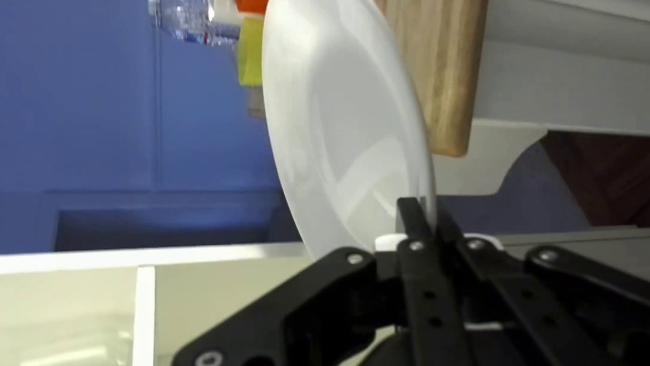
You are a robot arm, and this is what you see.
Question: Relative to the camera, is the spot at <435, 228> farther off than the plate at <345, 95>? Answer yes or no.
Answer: no

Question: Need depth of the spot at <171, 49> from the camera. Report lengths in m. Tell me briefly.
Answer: Roughly 2.13 metres.

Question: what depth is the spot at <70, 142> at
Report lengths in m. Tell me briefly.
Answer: About 2.36 metres from the camera.

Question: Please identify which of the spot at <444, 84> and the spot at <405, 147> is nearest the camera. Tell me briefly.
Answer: Pretty sure it's the spot at <405, 147>.

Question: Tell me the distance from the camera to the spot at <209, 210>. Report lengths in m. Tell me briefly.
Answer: Depth: 2.99 metres.

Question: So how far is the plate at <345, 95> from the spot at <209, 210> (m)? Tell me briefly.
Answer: About 2.90 metres, straight-line.

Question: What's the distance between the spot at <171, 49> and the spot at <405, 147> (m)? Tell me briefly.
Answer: I get 2.18 metres.

